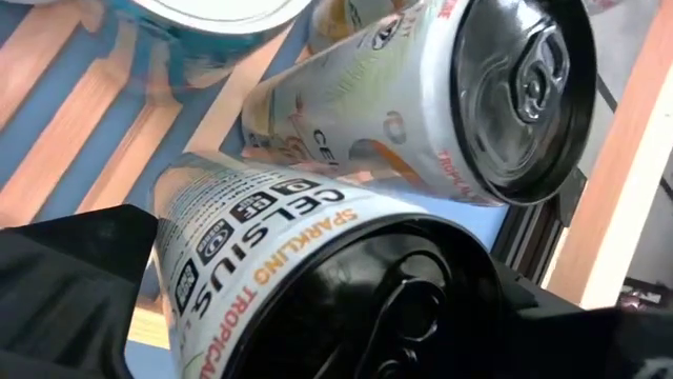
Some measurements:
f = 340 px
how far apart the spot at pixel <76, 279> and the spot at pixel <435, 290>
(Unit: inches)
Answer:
Roughly 2.5 inches in a straight line.
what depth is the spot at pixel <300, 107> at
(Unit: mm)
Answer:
Looks like 122 millimeters.
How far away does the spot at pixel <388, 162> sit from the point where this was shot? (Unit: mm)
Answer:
Roughly 92 millimeters from the viewpoint.
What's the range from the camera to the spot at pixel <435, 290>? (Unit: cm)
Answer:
It's 6.6 centimeters away.
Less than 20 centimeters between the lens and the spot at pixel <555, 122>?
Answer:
Yep.
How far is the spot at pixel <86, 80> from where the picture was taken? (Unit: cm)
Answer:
Depth: 15.5 centimeters.
